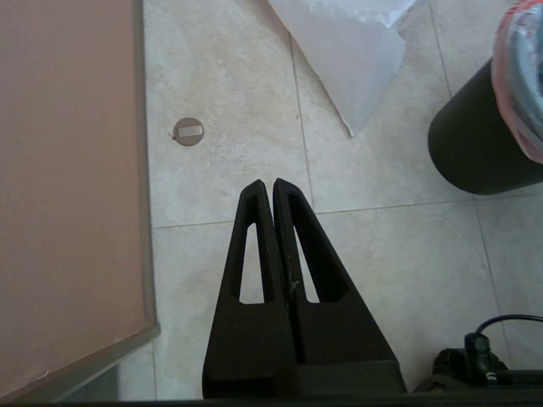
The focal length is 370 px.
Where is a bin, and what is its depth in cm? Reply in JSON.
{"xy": [477, 152], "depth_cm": 59.5}
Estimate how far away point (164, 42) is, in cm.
75.1
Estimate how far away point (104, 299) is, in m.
0.444
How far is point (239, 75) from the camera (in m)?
0.736
